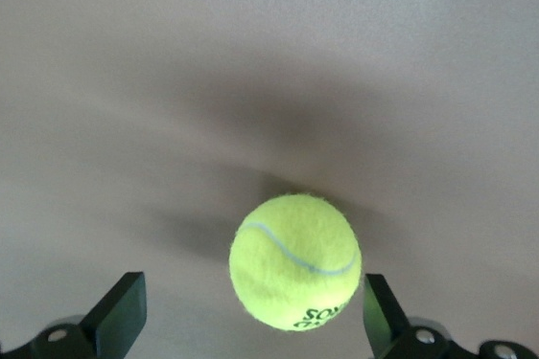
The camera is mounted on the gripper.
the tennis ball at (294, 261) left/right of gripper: Right.
